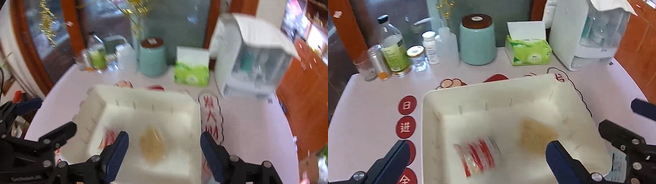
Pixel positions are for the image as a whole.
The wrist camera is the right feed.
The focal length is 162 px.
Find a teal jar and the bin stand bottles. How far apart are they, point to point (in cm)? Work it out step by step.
Teal jar: at (477, 39), depth ≈ 42.3 cm
Bin stand bottles: at (393, 46), depth ≈ 39.9 cm
Difference across the image ≈ 23.9 cm
Depth difference = 42.3 − 39.9 = 2.4 cm
Distance = √(difference across the image² + depth difference²) = √(23.9² + 2.4²) = 24.0 cm
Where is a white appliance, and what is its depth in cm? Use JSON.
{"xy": [588, 23], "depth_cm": 33.5}
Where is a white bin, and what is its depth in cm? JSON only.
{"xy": [590, 123], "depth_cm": 25.3}
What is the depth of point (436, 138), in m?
0.316
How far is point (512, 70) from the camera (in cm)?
47.2
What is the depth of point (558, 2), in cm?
39.1
